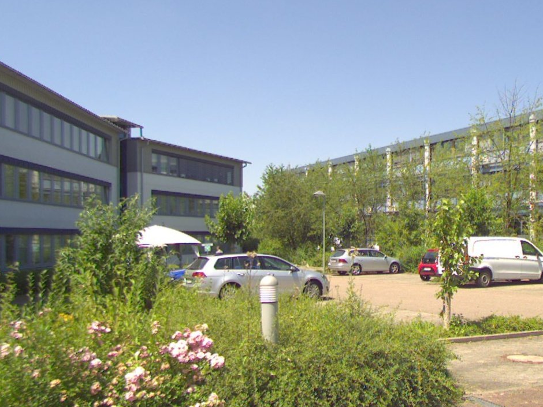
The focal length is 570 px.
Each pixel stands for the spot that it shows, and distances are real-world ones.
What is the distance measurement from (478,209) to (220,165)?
36.6 m

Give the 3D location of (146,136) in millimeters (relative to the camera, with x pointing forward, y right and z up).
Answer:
(46845, -9423, 4945)

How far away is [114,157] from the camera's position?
4340 cm

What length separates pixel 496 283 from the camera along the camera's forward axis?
21173 millimetres

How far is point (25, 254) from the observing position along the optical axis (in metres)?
31.0

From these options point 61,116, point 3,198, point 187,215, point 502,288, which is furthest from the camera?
point 187,215

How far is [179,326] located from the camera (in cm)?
603

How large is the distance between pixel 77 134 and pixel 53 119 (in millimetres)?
3361

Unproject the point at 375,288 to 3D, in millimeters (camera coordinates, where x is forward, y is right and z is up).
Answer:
(20546, 3819, -3015)

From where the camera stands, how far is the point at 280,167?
49785 mm

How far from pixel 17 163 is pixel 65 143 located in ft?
20.2

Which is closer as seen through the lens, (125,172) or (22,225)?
(22,225)

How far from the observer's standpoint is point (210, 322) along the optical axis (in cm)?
596

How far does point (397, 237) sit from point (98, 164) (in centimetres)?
2035

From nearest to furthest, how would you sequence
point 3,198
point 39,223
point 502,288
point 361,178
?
point 502,288 < point 3,198 < point 39,223 < point 361,178

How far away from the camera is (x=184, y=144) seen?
167 ft

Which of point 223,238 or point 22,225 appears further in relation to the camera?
point 22,225

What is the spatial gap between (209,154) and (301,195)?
10603 millimetres

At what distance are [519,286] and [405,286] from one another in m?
4.19

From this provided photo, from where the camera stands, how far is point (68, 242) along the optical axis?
10979mm

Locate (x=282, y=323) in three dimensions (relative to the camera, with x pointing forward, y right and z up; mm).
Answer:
(6452, 138, -1304)

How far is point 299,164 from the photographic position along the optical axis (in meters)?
62.9

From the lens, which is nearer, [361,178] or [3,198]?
[3,198]
